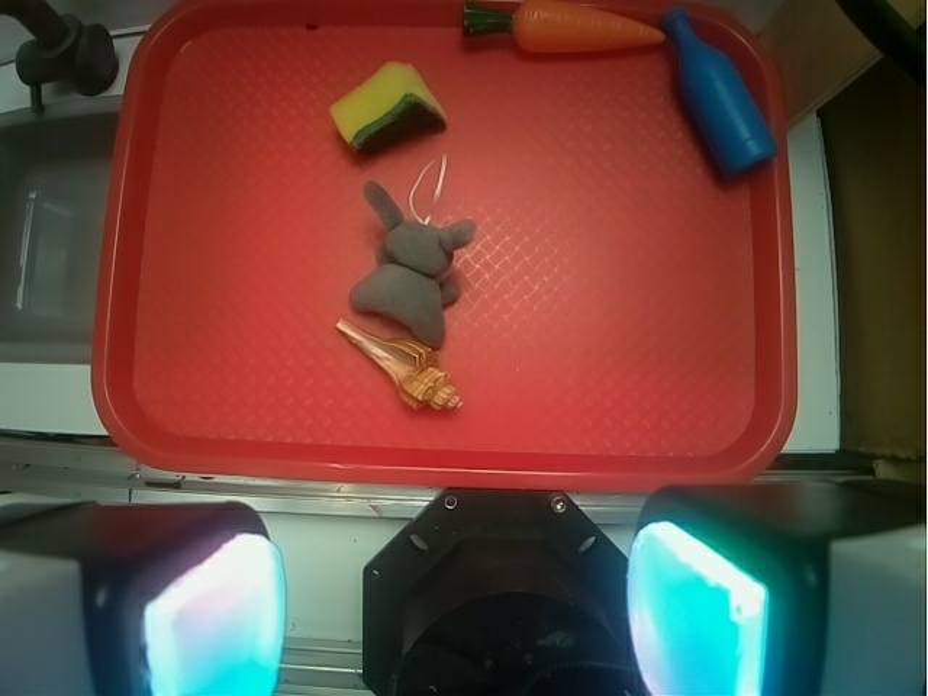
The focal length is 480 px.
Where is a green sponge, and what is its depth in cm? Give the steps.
Position in the image: (384, 108)
Endpoints: (345, 142), (426, 88)
Size in pixels = sqrt((426 - 345)^2 + (142 - 88)^2) = 97 px
Real size: about 5.4 cm
Distance from the camera = focal length * real size / size in pixels = 480 * 5.4 / 97 = 26.7 cm
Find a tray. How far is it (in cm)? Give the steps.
Position in the image: (638, 393)
Endpoints: (105, 240), (792, 249)
Size in pixels = sqrt((792 - 105)^2 + (249 - 240)^2) = 687 px
Real size: about 40.6 cm
Distance from the camera = focal length * real size / size in pixels = 480 * 40.6 / 687 = 28.4 cm
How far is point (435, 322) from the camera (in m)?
0.260
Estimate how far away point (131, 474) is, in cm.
27.7
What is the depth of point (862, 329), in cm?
27.3
